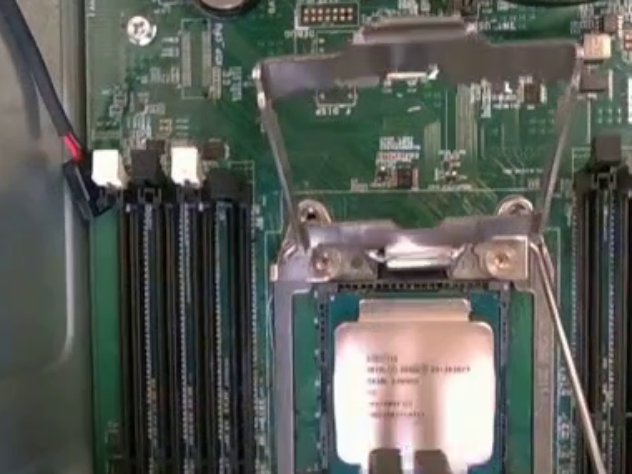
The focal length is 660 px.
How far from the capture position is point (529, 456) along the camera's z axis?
0.172 m

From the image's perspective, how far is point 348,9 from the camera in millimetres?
184

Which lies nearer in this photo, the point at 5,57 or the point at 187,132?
the point at 5,57

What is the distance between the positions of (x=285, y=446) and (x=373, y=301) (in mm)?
48

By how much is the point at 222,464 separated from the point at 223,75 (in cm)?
10.9

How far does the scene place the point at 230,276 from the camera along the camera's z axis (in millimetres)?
183

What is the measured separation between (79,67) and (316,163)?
7.2 centimetres

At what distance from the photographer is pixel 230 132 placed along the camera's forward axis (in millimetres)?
187

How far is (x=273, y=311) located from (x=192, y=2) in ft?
0.292

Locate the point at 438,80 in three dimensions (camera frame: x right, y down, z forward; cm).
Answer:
(3.3, -4.2, 18.1)

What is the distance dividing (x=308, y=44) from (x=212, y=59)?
27 millimetres

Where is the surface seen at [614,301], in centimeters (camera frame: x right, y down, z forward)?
(8.1, 1.7, 17.1)

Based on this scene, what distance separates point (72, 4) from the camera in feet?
0.622

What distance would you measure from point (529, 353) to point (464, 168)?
0.053m

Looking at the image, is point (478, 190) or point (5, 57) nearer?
point (5, 57)

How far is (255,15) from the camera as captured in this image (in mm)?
187

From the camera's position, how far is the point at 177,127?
189 millimetres

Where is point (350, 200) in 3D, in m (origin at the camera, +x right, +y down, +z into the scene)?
(0.010, -0.010, 0.182)

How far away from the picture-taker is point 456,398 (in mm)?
169

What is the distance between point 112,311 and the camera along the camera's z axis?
0.617 ft
